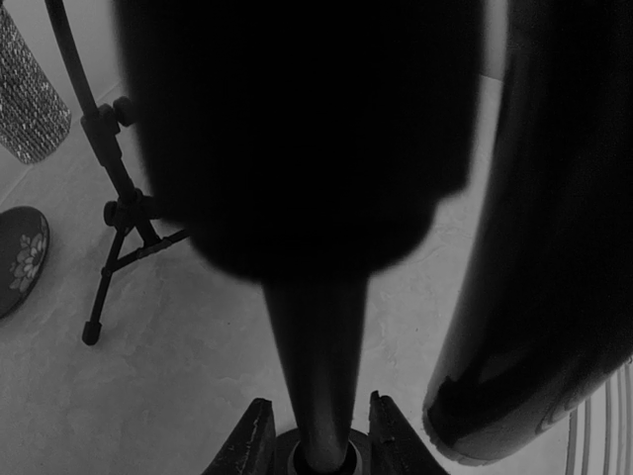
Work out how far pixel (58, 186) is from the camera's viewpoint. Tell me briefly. Pixel (58, 186) lies at roughly 366 millimeters from the camera.
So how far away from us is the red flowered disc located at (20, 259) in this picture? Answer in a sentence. From the lens, the red flowered disc located at (20, 259) is about 289 millimeters away.
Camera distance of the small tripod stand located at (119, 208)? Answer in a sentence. The depth at the small tripod stand located at (119, 208) is 248 millimeters.
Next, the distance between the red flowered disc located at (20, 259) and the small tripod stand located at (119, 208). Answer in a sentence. The direct distance between the red flowered disc located at (20, 259) and the small tripod stand located at (119, 208) works out to 183 millimeters.
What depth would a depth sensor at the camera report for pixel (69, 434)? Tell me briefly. Pixel (69, 434) sits 203 millimeters from the camera.
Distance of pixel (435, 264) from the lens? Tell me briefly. Pixel (435, 264) appears at a camera distance of 316 millimeters.
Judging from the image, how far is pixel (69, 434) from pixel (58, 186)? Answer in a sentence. A string stretched from pixel (69, 434) to pixel (58, 186) would measure 310 millimeters.
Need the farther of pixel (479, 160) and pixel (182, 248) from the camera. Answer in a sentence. Between pixel (479, 160) and pixel (182, 248), the more distant from the lens is pixel (479, 160).
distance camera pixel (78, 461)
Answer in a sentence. Relative to the camera, pixel (78, 461) sits at a depth of 191 millimeters.
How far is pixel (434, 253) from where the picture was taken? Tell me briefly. Pixel (434, 253) is at a depth of 323 millimeters.
